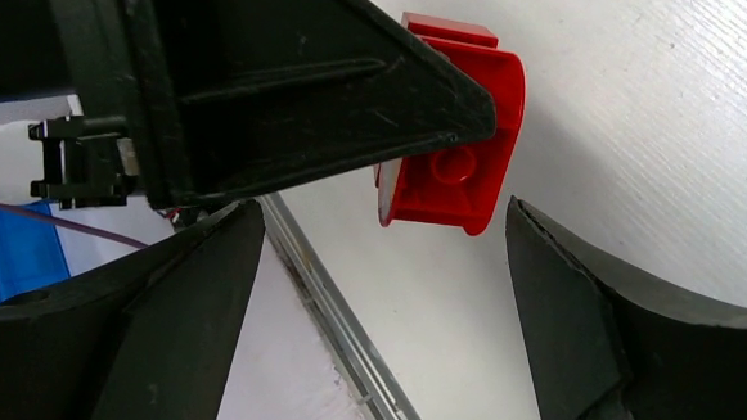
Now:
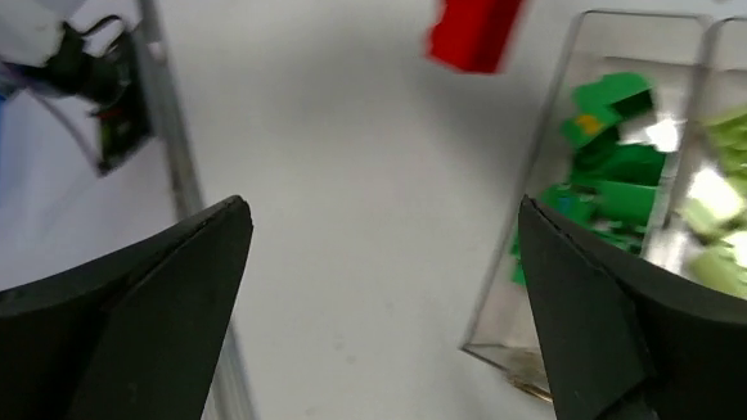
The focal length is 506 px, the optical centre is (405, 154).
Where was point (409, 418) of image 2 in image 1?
out of view
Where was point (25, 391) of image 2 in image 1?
on the gripper
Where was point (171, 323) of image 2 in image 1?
on the gripper
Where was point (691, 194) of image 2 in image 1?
out of view
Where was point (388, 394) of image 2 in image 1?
out of view
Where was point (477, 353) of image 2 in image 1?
out of view
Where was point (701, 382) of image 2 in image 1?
on the gripper
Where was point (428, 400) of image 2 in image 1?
out of view
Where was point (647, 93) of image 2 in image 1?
out of view
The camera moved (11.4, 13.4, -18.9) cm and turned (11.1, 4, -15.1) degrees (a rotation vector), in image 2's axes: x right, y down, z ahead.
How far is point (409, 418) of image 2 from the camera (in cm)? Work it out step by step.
In image 1: out of view, so can't triangulate
Depth by eye ≈ 35.9 cm
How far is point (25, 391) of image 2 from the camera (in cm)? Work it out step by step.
In image 1: it moves with the camera, so can't triangulate
Depth by eye ≈ 6.2 cm
